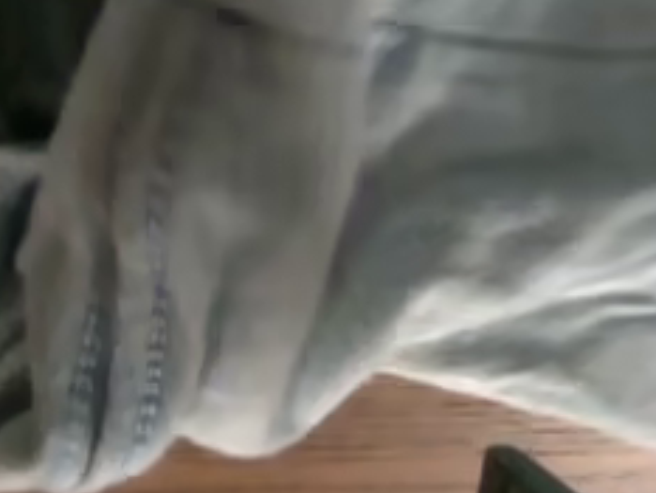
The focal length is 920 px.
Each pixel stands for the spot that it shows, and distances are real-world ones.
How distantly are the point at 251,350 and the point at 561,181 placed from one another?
0.047m

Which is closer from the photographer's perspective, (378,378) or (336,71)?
(336,71)

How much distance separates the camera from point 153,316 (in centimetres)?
10.9

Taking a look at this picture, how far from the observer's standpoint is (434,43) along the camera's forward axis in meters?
0.116

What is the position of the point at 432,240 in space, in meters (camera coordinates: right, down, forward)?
(0.013, -0.001, 0.123)

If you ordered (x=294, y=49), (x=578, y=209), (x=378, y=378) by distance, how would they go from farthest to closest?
(x=378, y=378), (x=578, y=209), (x=294, y=49)

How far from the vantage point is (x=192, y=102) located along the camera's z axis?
0.103 m

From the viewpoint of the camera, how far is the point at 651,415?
0.145 metres

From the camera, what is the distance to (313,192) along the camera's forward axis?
109 mm

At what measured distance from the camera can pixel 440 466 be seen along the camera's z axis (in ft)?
0.525

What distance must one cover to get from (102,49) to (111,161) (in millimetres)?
13

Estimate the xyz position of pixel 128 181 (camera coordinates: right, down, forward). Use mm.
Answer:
(-23, -8, 105)

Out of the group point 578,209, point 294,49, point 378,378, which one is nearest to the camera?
point 294,49

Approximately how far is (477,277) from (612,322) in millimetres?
23

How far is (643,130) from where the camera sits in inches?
4.84

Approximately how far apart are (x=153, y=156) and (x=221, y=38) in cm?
1.6

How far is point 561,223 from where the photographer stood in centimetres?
12.6

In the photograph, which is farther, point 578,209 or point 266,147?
point 578,209

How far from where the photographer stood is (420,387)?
15.1 centimetres

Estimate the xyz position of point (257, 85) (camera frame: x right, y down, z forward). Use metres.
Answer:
(-0.008, -0.018, 0.104)

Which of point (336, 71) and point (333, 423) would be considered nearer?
point (336, 71)

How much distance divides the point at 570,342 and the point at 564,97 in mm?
37

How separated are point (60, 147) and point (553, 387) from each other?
0.080 m
